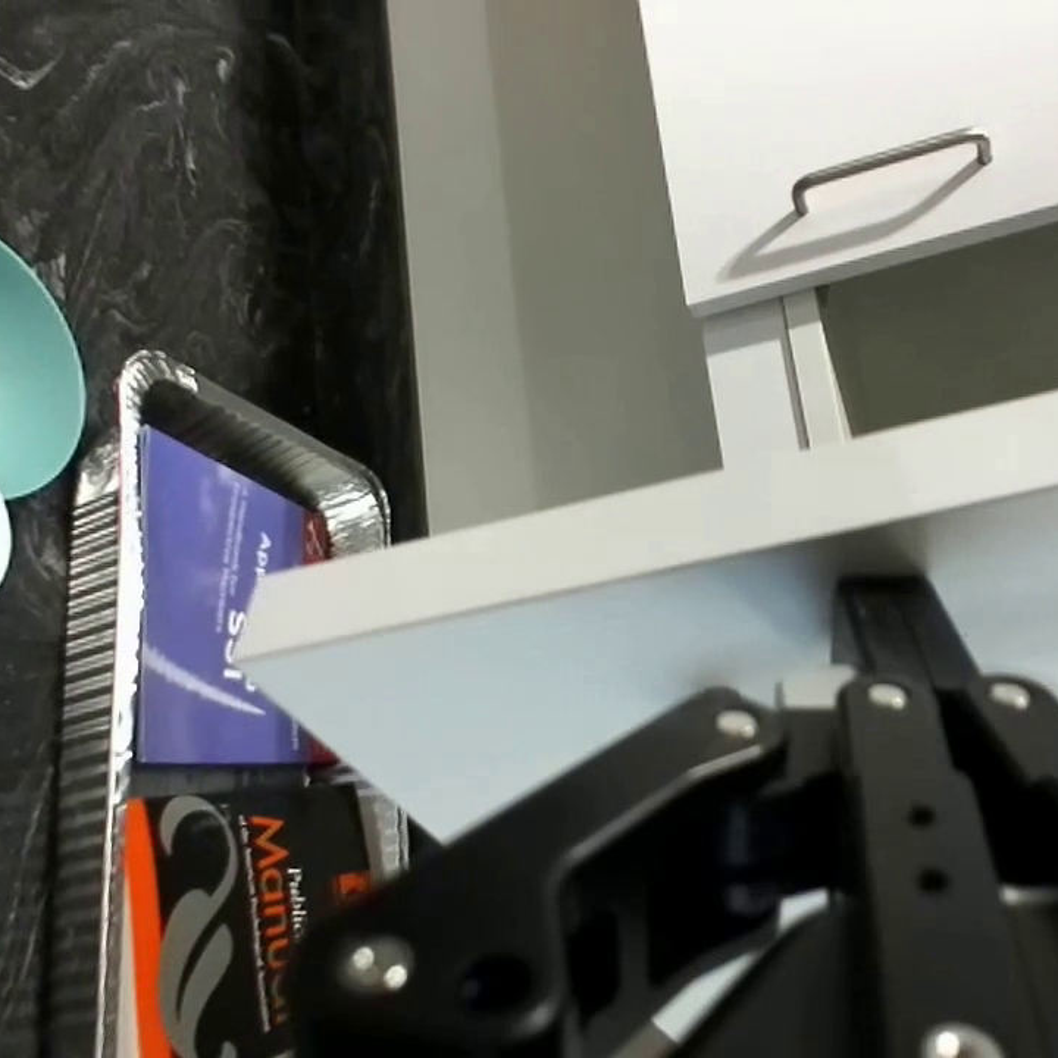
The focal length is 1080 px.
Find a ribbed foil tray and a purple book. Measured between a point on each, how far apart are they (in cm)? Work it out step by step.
Ribbed foil tray: pixel (171, 401), depth ~ 80.0 cm
Purple book: pixel (229, 534), depth ~ 83.8 cm
Gap across the image ~ 10.2 cm
Depth gap = 83.8 - 80.0 = 3.8 cm
Straight-line distance = sqrt(gap across the image**2 + depth gap**2) = sqrt(10.2**2 + 3.8**2) = 10.9 cm
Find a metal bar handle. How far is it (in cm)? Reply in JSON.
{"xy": [961, 137], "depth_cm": 57.0}
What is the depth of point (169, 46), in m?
0.987
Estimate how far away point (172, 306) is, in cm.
91.7
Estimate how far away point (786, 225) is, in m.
0.614
